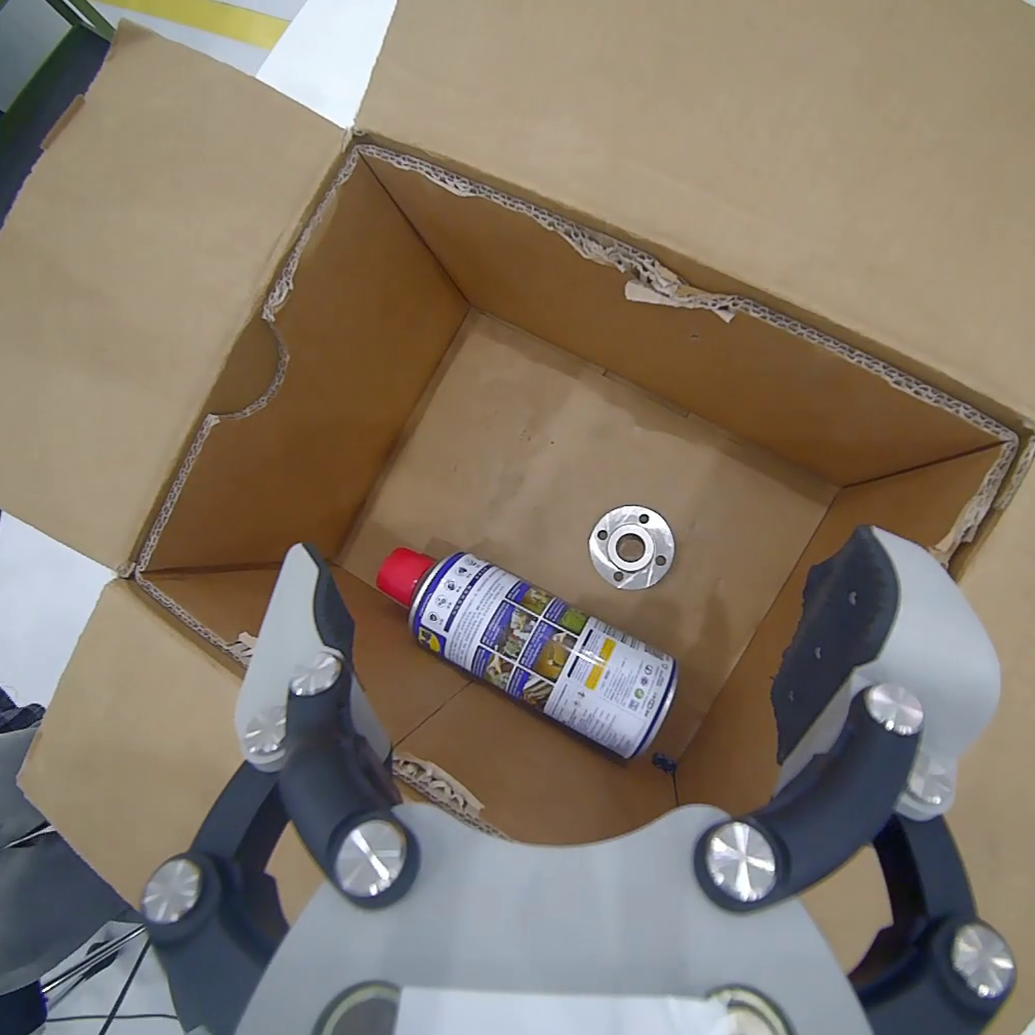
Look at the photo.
open gripper how much for the round metal flange?
=> 2.3 inches
distance the red cap at (405, 576) and the round metal flange at (633, 549)
=> 5.9 inches
For this image, determine the depth of the red cap.
=> 11.9 inches
What's the depth to the round metal flange?
=> 13.0 inches
